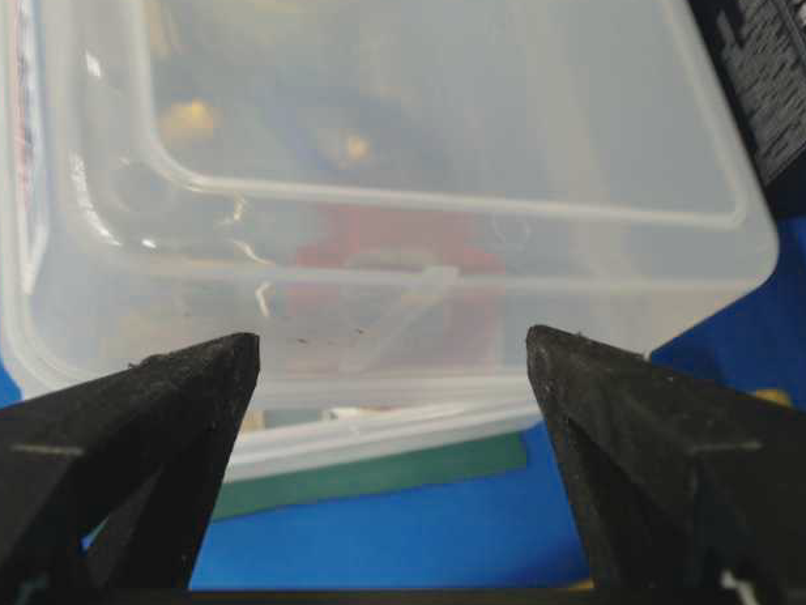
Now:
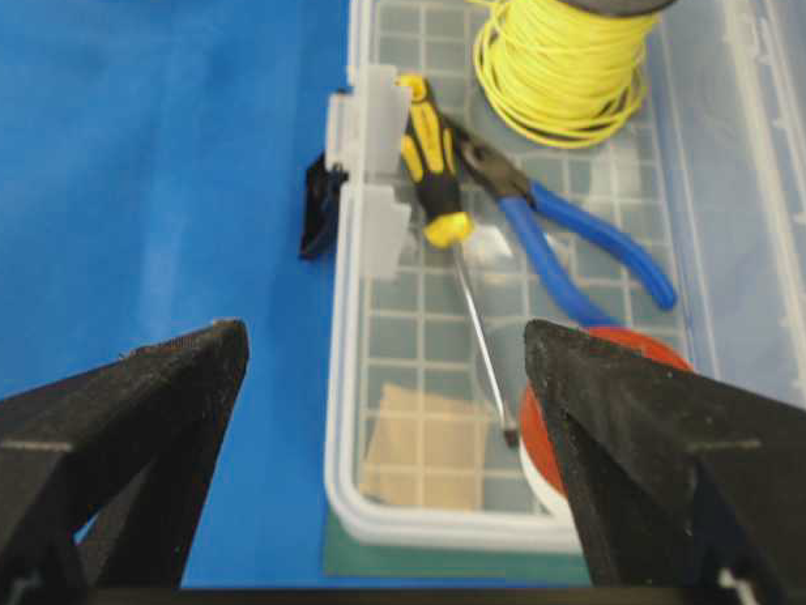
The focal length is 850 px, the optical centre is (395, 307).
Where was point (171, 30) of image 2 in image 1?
out of view
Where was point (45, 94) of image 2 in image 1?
out of view
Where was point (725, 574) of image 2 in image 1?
on the gripper
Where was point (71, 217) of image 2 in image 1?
out of view
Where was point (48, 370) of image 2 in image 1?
out of view
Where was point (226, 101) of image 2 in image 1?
out of view
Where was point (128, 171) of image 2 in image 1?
out of view
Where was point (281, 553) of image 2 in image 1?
hidden
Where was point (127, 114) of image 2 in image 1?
out of view
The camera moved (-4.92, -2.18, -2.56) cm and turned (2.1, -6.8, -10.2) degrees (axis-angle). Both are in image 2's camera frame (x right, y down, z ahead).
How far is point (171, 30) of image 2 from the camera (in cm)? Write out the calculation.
Match in image 1: out of view, so can't triangulate
Depth ≈ 46.7 cm
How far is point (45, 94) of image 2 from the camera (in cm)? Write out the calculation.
Match in image 1: out of view, so can't triangulate
Depth ≈ 44.1 cm
